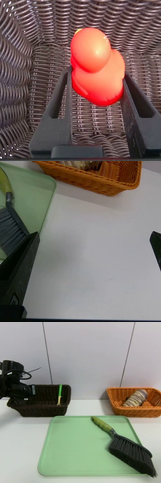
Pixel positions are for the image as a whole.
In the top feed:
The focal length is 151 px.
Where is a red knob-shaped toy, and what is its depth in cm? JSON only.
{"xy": [96, 63], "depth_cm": 9.3}
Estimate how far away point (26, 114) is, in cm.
19.3
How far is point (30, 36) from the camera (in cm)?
20.0
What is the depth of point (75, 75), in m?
0.106
